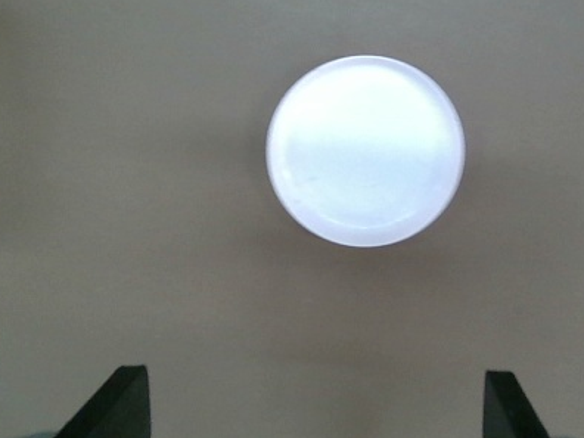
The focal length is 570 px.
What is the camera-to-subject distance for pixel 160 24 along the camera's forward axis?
0.541m

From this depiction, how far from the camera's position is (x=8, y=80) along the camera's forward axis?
57.4 cm

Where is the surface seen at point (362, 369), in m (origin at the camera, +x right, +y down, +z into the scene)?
(0.076, 0.161, 0.621)

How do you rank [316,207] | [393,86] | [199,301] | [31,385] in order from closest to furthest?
[393,86], [316,207], [199,301], [31,385]

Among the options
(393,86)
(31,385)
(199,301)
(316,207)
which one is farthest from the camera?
(31,385)

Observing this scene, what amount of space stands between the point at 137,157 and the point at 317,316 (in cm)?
24.4

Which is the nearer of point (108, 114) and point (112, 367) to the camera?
point (108, 114)

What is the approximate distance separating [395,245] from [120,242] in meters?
0.282

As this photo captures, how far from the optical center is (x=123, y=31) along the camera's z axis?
1.797ft

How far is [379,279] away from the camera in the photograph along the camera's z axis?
590mm

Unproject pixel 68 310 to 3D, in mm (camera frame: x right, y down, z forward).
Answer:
(-233, 95, 639)

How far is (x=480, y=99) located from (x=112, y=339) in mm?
457

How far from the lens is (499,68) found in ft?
1.688

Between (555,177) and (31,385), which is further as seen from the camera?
(31,385)

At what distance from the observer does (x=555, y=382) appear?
1.967ft

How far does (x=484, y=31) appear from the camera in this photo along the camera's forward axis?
1.663 ft

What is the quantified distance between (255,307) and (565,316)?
325 millimetres

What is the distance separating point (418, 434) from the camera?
0.636 metres

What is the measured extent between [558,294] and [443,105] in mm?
235

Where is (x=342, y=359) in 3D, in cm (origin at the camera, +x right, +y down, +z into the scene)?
(5.6, 14.9, 62.0)

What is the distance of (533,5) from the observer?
1.623 feet

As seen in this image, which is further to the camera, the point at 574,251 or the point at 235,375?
the point at 235,375

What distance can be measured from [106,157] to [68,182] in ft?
0.159
